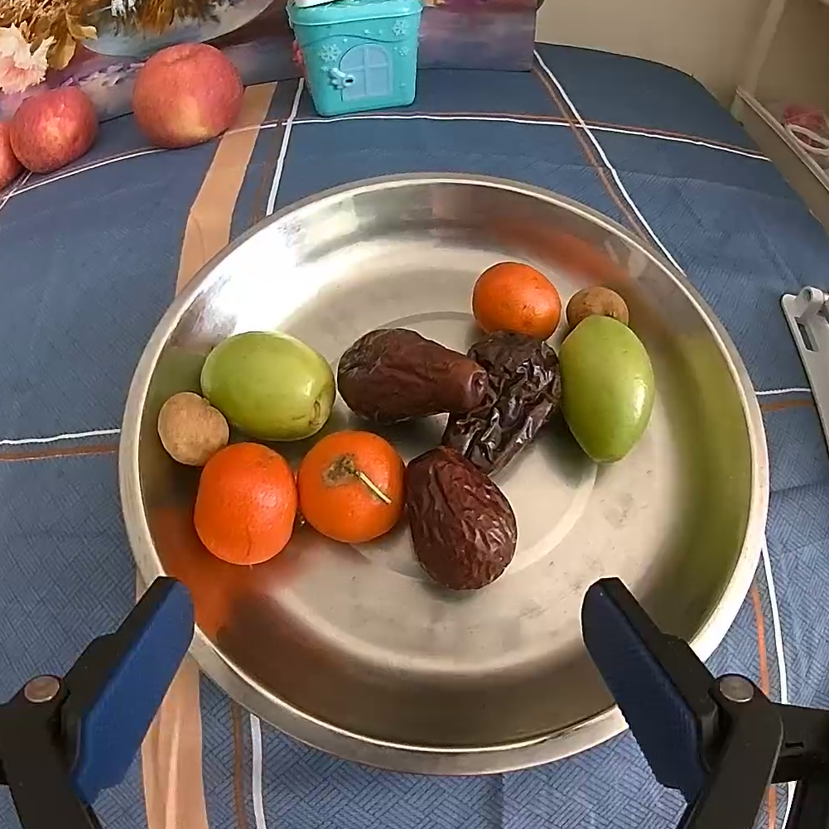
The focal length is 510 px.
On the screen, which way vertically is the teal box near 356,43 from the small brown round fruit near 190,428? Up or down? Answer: Up
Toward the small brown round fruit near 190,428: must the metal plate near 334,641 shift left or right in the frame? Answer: Left
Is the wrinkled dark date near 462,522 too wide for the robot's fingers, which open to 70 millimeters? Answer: Nope
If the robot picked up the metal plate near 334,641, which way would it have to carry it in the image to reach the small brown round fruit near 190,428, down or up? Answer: Up
